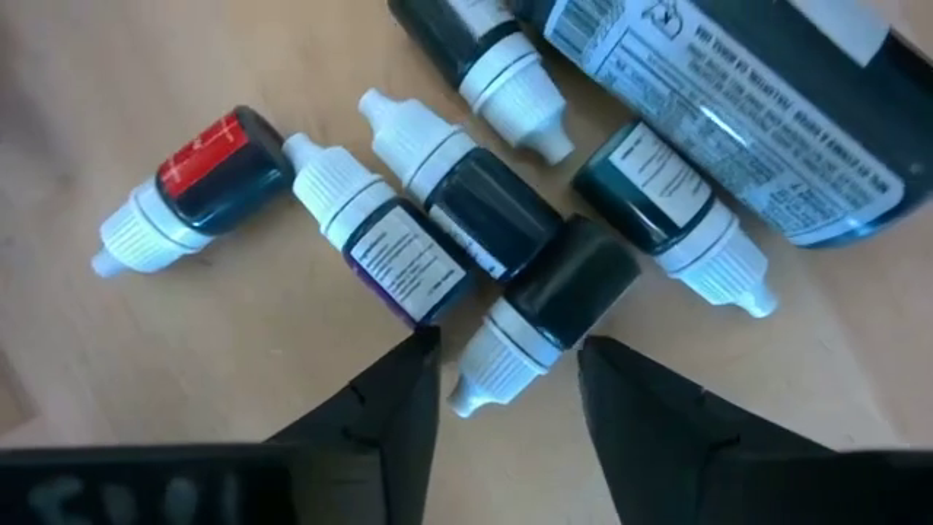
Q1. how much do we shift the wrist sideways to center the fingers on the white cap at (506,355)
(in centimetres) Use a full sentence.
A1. Taken left-right from the claw, the white cap at (506,355) is located 0.3 cm to the left.

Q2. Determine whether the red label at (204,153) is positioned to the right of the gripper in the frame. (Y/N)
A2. N.

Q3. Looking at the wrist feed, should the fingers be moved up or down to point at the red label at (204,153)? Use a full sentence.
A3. In my own camera frame, to point at the red label at (204,153) I have to go up.

